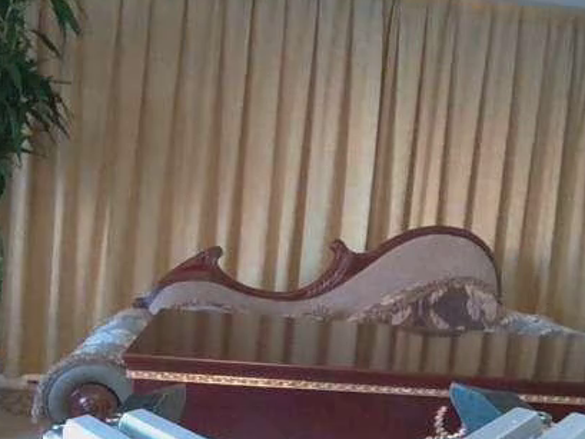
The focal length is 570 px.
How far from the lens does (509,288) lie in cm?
332.3

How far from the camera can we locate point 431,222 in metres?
3.243

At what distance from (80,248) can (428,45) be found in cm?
222.9

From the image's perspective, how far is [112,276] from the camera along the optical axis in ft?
9.971

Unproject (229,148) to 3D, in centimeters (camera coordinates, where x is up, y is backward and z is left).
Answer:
(38.5, -309.1, 34.2)

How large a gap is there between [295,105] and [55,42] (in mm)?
1292

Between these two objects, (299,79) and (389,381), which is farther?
(299,79)

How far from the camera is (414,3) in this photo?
323.1cm

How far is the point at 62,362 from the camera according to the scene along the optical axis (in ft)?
5.214

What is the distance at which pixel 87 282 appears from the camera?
9.925ft

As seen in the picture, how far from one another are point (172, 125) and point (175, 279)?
0.961m

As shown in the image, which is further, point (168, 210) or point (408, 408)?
point (168, 210)

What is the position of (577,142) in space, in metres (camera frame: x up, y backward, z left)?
(0.454, -3.351, -1.680)

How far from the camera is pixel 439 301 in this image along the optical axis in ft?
7.797

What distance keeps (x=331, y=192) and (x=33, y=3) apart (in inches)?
71.98

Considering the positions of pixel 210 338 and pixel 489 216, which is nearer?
pixel 210 338

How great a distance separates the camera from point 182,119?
3.063m

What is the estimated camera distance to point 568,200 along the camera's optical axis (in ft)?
10.994

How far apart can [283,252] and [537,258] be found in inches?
59.70

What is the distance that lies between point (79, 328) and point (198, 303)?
41.91 inches

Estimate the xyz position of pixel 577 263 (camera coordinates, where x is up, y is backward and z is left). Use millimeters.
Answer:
(-268, -3366, -1715)
